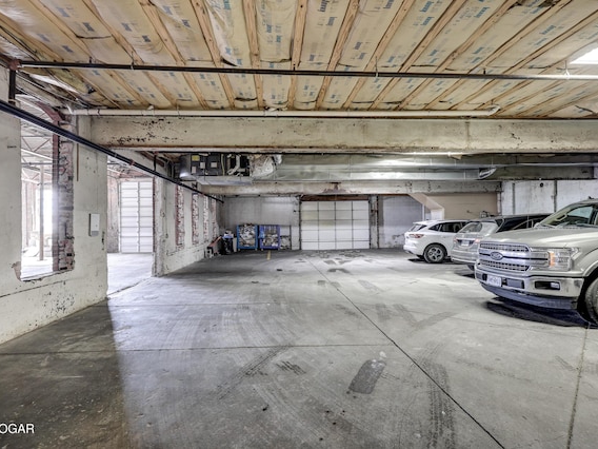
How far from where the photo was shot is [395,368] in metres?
2.82

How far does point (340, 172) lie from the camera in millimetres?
9220

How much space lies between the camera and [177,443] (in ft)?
5.99

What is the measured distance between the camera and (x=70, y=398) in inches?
90.7

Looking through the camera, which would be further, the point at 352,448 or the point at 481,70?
the point at 481,70

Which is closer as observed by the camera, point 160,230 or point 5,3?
point 5,3

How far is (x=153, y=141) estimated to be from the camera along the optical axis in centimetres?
507

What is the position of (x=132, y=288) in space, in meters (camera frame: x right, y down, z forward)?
(-3.76, 1.43, 6.56)

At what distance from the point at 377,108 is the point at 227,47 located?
8.86ft

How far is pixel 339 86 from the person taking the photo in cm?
416

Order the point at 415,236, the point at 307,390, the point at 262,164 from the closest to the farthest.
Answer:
1. the point at 307,390
2. the point at 262,164
3. the point at 415,236

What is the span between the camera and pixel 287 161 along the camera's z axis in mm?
8378

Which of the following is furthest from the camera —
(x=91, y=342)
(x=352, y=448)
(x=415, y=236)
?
(x=415, y=236)

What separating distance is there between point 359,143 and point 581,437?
14.7 feet

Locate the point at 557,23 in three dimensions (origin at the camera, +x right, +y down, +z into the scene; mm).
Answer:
(2519, -1958, 2916)

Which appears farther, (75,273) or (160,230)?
(160,230)

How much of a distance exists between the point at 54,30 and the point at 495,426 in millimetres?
5099

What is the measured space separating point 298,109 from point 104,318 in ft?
14.6

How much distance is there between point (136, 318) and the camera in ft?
14.3

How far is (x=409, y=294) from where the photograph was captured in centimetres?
581

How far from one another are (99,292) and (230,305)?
254 centimetres

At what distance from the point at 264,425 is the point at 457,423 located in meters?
1.32

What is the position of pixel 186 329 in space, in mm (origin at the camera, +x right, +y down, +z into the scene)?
(-1495, 1393, 3887)
